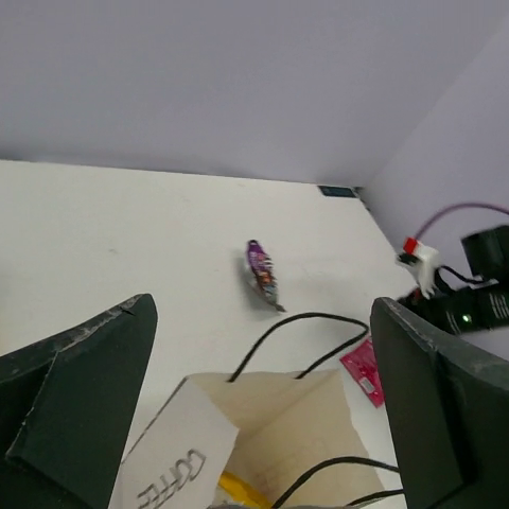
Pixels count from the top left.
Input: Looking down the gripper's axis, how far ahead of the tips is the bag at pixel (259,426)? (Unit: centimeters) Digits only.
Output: 4
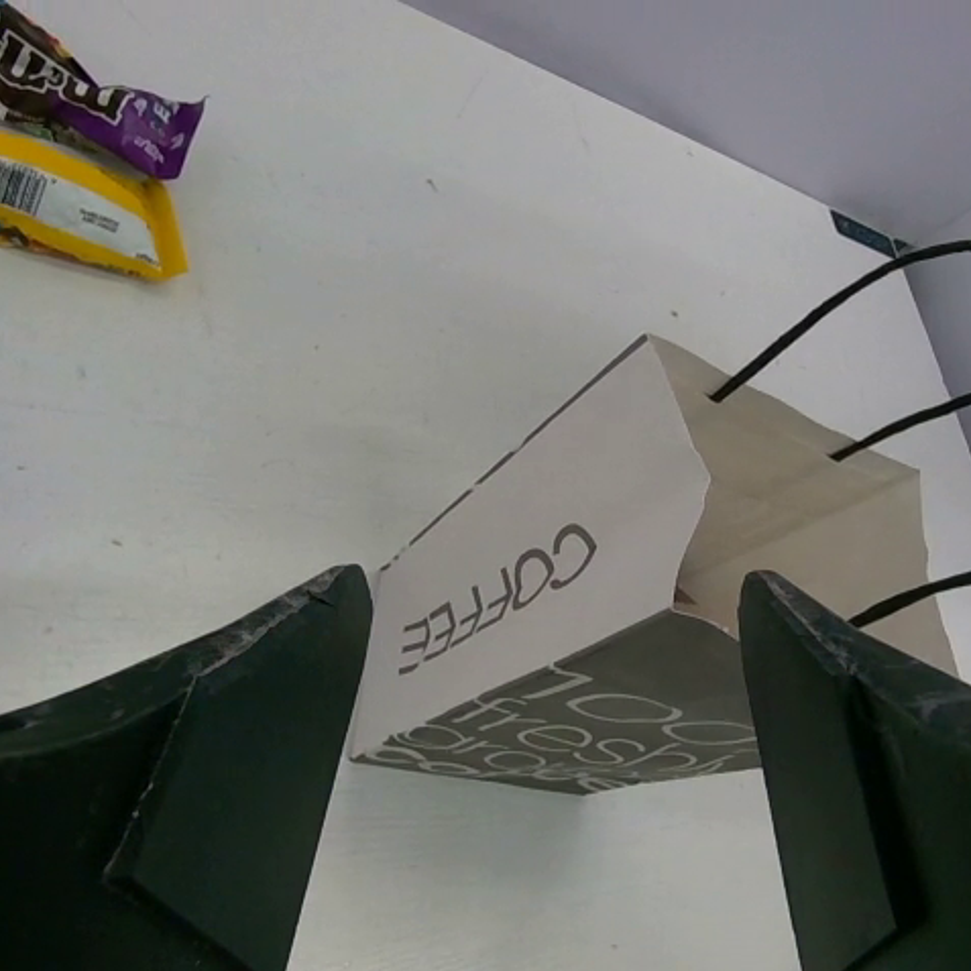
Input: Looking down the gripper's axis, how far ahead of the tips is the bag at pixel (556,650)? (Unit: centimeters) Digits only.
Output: 3
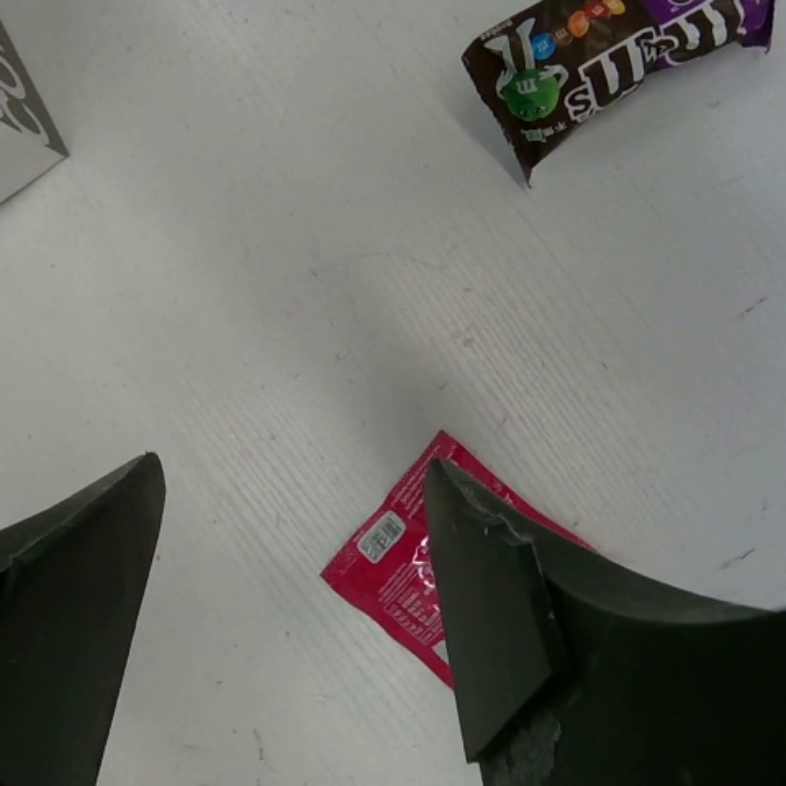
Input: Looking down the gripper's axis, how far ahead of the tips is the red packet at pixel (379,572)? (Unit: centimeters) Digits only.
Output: 4
